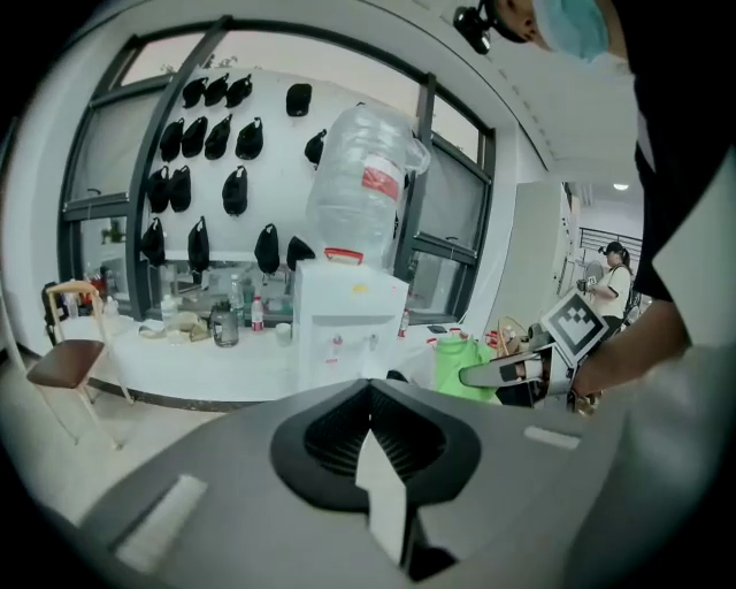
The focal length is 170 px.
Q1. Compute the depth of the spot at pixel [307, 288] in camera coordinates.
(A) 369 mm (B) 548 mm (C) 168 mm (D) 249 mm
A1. A

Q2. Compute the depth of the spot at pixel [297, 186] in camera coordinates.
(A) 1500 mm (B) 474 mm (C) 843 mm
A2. C

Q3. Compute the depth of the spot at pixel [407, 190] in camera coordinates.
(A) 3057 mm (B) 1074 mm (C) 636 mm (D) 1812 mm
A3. B

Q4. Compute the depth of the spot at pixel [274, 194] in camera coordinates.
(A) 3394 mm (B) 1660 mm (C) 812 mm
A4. C

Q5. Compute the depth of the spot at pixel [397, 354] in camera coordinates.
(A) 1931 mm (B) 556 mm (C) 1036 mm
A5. C

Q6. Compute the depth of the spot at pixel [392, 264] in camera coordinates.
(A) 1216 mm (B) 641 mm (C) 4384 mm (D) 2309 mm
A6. A

